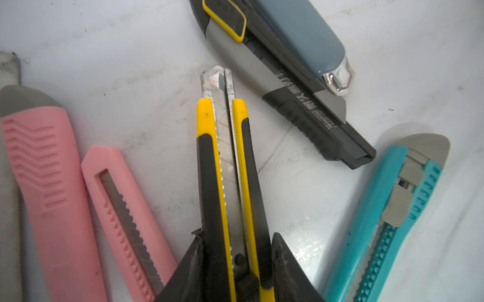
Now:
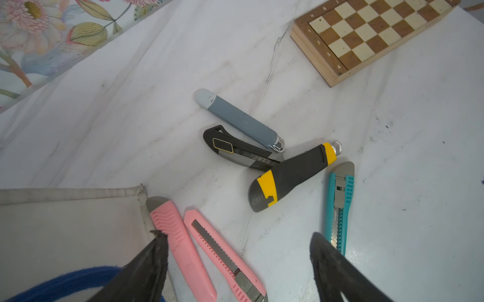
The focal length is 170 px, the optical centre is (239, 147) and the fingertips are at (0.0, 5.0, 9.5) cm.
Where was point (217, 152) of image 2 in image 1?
[205, 29]
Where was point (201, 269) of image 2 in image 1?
[91, 279]
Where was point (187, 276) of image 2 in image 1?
[54, 290]
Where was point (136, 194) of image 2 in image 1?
out of view
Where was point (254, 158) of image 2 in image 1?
[283, 82]
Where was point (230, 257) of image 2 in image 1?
[157, 268]
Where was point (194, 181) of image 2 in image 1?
[135, 89]
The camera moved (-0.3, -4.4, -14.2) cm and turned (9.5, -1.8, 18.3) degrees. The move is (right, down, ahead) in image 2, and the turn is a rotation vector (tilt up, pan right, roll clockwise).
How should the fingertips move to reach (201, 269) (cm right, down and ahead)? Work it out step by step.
Match in image 1: (91, 279)
Lens distortion: small
With the camera's turn undone = (91, 279) rotated by (-9.5, 1.8, -18.3) degrees = (135, 376)
Parallax in y = 376 - 269 = 107 px
Pixels from centre = 376 - 147 = 229 px
Depth = (focal length * move down - pixels from centre * move ahead) / parallax = (170 * (-4.4) - 229 * (-14.2)) / 107 = (-748 - (-3251.8)) / 107 = 2503.8 / 107 = 23.4 cm
Right of the camera ~ -5.3 cm
Down from the camera ~ 15.8 cm
From the fingertips = (right, down, depth) - fingertips = (-5.3, 15.8, 23.4) - (0.0, 5.0, 9.5) = (-5.3, 10.8, 13.9) cm
Would the fingertips close on that exact spot? no
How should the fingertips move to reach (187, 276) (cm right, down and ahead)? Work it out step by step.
Match in image 1: (54, 290)
Lens distortion: small
With the camera's turn undone = (54, 290) rotated by (-9.5, 1.8, -18.3) degrees = (96, 404)
Parallax in y = 404 - 276 = 128 px
Pixels from centre = 404 - 147 = 257 px
Depth = (focal length * move down - pixels from centre * move ahead) / parallax = (170 * (-4.4) - 257 * (-14.2)) / 128 = (-748 - (-3649.4)) / 128 = 2901.4 / 128 = 22.7 cm
Right of the camera ~ -6.9 cm
Down from the camera ~ 16.3 cm
From the fingertips = (right, down, depth) - fingertips = (-6.9, 16.3, 22.7) - (0.0, 5.0, 9.5) = (-6.9, 11.3, 13.2) cm
Would the fingertips close on that exact spot? no
